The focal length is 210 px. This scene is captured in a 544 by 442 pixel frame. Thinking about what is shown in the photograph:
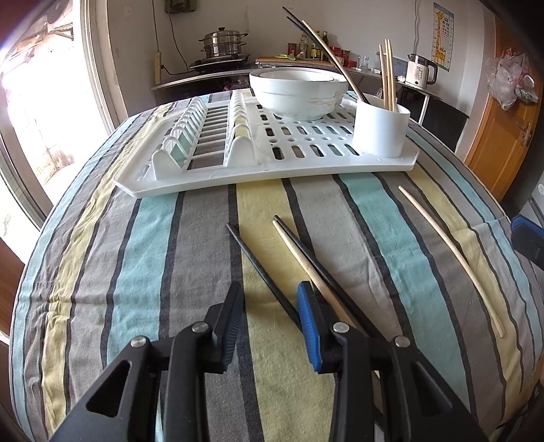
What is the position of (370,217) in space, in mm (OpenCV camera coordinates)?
(88, -15, 166)

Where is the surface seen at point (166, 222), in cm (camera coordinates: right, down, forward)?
(-8.9, -1.0, 16.8)

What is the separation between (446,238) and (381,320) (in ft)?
0.371

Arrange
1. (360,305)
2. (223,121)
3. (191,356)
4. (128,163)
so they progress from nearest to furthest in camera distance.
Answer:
(191,356), (360,305), (128,163), (223,121)

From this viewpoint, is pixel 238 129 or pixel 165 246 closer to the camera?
pixel 165 246

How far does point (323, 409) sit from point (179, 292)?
0.381ft

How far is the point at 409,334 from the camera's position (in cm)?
10.2

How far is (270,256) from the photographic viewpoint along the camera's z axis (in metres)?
0.145

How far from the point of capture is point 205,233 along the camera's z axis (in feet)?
0.522

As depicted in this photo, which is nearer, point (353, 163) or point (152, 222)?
point (152, 222)

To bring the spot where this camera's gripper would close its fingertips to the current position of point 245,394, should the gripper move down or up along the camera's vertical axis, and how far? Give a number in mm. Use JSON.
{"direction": "down", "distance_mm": 52}

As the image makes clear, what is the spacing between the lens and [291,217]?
0.167 metres

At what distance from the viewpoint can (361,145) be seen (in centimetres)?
21.9

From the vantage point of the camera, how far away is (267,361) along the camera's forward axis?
101 mm

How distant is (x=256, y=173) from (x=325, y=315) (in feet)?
0.440

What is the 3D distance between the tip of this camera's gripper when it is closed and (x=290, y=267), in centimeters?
2.1

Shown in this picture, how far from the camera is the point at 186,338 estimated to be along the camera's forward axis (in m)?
0.069

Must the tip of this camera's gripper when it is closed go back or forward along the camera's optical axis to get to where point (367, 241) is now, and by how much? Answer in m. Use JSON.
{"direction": "forward", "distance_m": 0.020}

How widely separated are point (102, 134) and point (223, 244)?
1.281m

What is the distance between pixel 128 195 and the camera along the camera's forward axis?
0.648ft

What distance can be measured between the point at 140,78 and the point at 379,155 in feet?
4.214

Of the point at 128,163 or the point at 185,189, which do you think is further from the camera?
the point at 128,163

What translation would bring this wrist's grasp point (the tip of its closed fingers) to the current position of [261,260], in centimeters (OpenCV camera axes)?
(-0.5, -1.6, 1.2)

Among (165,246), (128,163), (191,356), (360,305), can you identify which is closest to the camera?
(191,356)

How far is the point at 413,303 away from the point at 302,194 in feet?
0.427

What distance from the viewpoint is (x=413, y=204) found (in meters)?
0.175

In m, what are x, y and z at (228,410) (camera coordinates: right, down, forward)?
(-0.022, 0.096, 0.082)
